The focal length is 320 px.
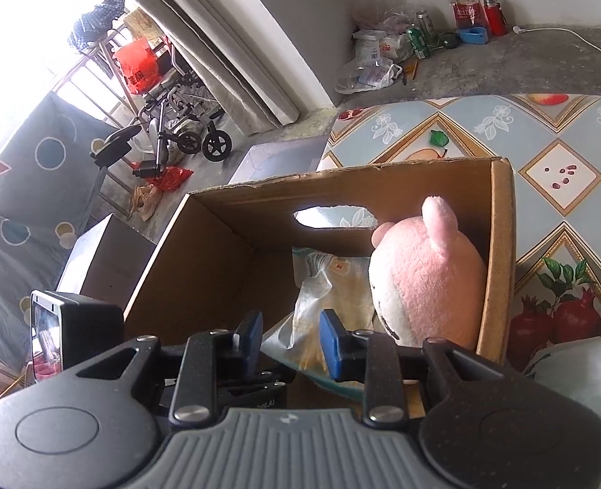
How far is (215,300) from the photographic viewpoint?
0.335m

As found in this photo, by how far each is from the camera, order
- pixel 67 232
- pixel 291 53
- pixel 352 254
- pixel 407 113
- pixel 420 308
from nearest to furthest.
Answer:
pixel 420 308
pixel 352 254
pixel 407 113
pixel 291 53
pixel 67 232

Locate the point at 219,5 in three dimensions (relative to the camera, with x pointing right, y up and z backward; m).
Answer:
(-0.348, 1.052, -1.144)

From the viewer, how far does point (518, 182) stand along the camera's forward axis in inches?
10.95

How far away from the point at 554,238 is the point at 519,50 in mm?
1365

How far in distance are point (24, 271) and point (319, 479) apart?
2407 mm

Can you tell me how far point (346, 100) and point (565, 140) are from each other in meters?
1.324

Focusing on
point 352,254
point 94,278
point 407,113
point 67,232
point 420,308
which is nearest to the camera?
point 420,308

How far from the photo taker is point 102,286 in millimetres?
1045

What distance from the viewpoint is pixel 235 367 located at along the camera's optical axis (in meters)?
0.089

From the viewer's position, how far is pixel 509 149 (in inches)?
11.85

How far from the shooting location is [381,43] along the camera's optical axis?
1.363m

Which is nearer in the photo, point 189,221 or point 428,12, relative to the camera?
point 189,221

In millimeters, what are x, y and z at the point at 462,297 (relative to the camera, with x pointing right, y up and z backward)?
(89, -29, -164)

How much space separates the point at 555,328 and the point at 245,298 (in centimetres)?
30.1

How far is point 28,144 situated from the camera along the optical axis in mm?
1542

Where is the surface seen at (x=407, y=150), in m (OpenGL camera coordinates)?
(0.133, 0.115, -0.384)

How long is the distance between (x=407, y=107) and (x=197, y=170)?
165.3 centimetres

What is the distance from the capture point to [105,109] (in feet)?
6.729

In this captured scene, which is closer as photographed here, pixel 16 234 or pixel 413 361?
pixel 413 361

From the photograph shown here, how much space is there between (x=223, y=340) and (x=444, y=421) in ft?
0.203

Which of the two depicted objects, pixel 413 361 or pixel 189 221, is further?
pixel 189 221

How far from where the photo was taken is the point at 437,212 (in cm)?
16.8
